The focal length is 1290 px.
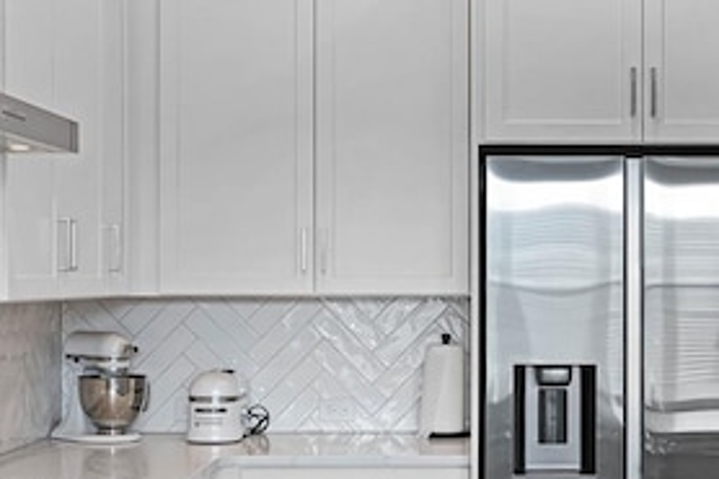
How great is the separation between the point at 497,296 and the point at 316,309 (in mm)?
1045

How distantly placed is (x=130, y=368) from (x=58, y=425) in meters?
0.29

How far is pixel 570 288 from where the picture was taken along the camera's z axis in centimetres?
342

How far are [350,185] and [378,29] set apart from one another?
1.59ft

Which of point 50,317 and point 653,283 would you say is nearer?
point 653,283

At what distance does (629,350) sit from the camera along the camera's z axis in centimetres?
339

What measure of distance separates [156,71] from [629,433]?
182cm

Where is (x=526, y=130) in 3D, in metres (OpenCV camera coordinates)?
(0.47, -0.30, 3.60)

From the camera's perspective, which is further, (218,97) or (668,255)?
(218,97)

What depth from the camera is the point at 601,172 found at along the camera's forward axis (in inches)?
135

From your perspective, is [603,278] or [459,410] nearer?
[603,278]

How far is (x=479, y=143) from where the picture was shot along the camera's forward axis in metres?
3.57

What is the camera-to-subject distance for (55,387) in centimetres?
431

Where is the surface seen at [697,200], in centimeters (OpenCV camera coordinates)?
(90, -11, 339)

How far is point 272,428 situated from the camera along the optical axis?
4.33 m

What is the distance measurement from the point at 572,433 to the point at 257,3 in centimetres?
166

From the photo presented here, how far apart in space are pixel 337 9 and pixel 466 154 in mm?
595

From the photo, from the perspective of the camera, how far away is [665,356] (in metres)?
3.38

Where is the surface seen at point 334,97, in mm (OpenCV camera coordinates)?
(-71, -435, 4040)

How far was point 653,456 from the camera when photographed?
3378mm

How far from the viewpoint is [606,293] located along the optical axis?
3.41m
